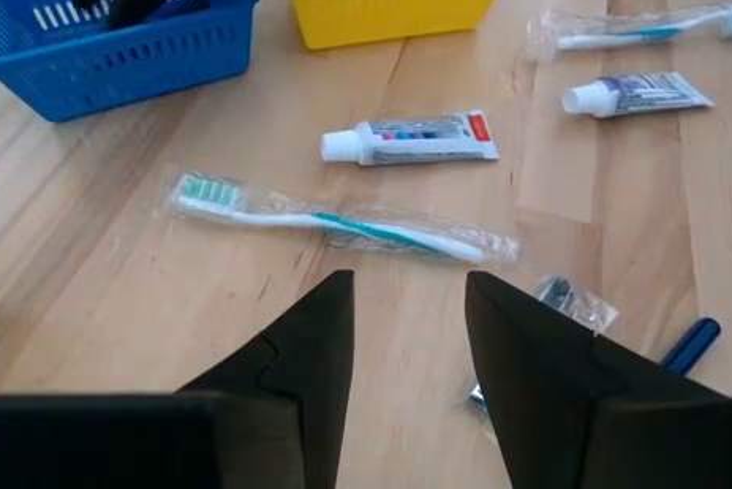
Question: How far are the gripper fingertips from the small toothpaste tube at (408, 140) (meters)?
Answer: 0.182 meters.

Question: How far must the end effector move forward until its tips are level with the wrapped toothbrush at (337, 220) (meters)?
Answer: 0.147 meters.

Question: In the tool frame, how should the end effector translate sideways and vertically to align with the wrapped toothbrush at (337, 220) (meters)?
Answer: Left: 0.025 meters, down: 0.040 meters.

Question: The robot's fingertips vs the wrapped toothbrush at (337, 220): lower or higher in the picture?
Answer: Lower.

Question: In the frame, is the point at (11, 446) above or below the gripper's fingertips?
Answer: Below.

